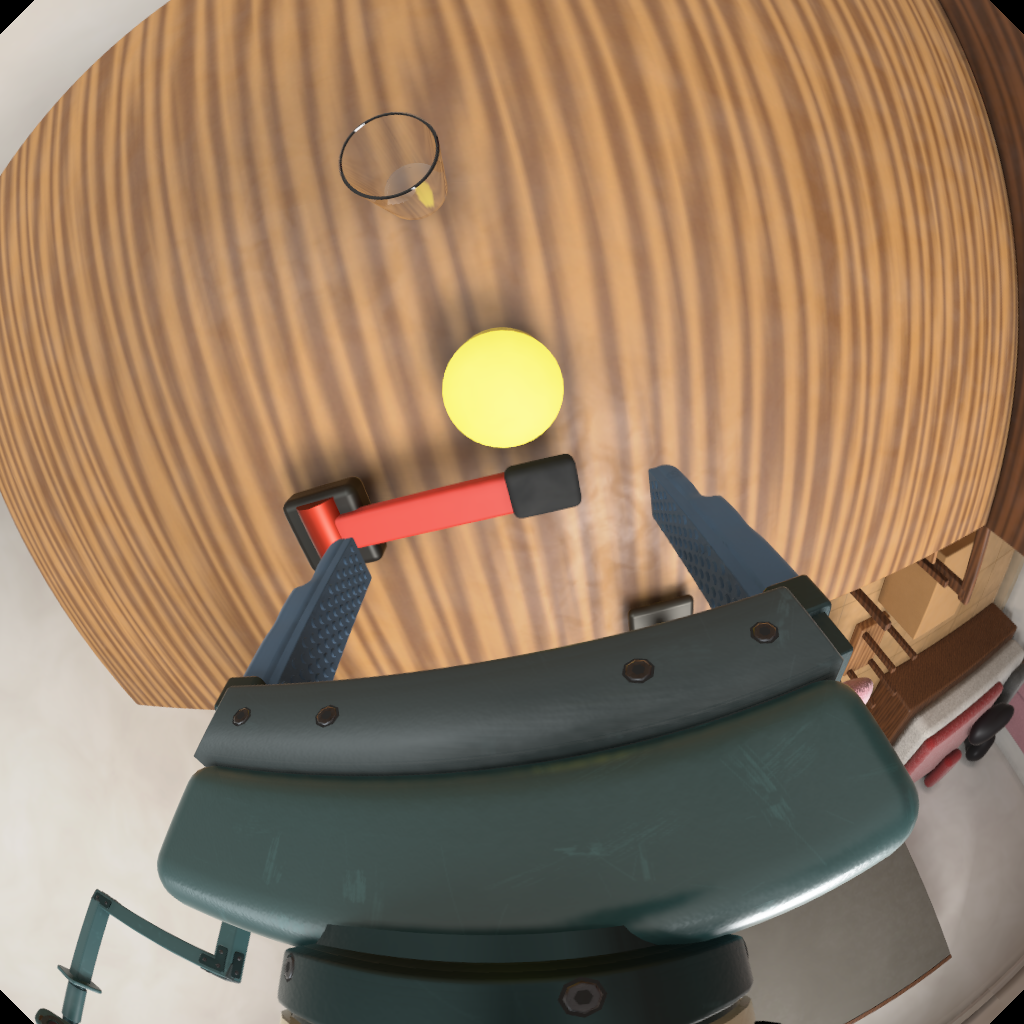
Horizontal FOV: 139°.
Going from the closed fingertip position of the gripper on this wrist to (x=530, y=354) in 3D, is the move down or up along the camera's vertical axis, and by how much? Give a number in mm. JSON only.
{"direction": "up", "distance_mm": 100}

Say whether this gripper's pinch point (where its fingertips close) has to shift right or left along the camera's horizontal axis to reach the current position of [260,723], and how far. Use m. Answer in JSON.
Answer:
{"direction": "left", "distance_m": 0.041}

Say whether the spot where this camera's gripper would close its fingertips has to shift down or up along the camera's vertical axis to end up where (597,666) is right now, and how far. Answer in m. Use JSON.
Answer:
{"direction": "down", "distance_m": 0.018}

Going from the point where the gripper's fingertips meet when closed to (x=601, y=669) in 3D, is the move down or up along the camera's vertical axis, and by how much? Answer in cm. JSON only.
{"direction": "down", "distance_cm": 1.8}

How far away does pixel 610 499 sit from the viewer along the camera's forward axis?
35.3 cm

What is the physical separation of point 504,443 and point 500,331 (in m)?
0.072

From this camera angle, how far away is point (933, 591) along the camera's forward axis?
1058 millimetres

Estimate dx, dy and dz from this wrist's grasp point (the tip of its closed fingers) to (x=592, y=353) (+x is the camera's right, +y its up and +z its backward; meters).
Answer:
(0.064, 0.124, -0.144)

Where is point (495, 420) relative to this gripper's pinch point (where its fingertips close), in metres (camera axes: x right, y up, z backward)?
(-0.006, 0.062, -0.106)

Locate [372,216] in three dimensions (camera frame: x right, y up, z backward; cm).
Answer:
(-10.1, 21.4, -24.2)

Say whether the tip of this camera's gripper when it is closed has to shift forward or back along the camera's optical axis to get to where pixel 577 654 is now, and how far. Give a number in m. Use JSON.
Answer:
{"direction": "back", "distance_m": 0.091}

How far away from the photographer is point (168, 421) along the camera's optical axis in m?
0.300

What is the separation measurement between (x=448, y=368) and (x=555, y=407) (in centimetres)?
7.1

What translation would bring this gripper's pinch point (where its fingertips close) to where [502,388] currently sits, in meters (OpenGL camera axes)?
(-0.002, 0.080, -0.096)

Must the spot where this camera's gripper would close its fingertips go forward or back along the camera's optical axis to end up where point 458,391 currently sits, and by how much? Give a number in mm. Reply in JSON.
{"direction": "forward", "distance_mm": 97}

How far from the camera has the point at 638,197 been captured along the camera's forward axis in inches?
9.44

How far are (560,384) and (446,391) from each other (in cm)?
7.1

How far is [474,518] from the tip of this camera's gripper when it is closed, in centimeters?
15.0

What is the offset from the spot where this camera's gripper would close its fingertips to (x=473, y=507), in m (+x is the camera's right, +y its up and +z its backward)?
(-0.023, 0.009, -0.144)

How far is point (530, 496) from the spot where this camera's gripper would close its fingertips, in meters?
0.138
